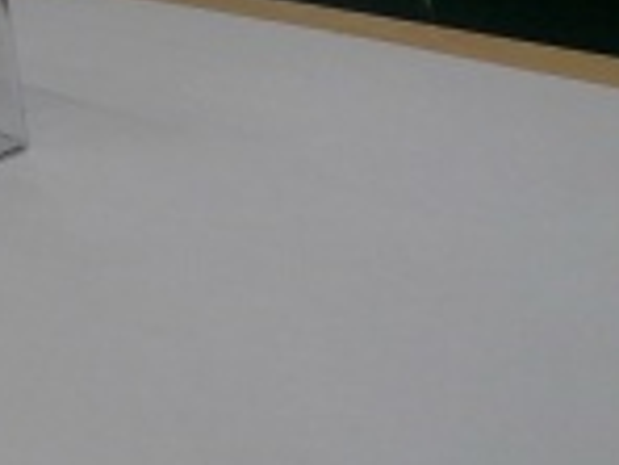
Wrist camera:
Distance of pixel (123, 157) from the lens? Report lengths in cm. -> Around 34.9 cm.
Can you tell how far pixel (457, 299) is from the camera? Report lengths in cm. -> 26.7 cm.
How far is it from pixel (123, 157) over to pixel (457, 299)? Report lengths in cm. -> It's about 14.8 cm.
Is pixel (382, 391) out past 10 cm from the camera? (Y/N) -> Y
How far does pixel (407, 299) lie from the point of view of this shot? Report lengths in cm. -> About 26.6 cm.
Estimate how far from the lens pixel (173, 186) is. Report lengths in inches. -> It's about 12.8 in away.
